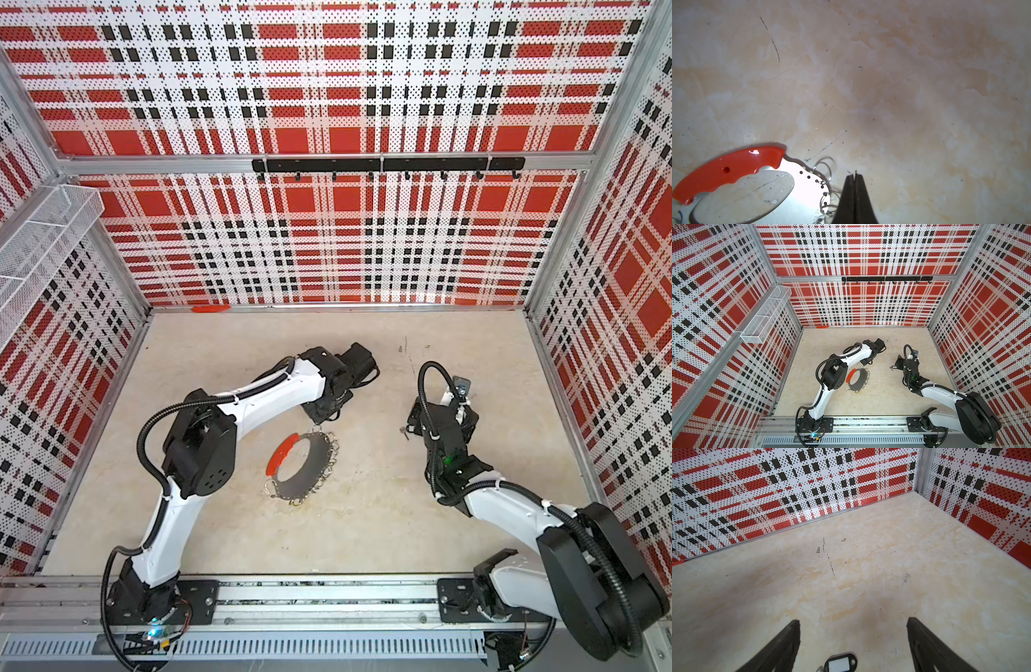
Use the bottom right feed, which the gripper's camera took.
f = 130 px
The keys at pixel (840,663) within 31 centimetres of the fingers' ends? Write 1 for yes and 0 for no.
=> 1
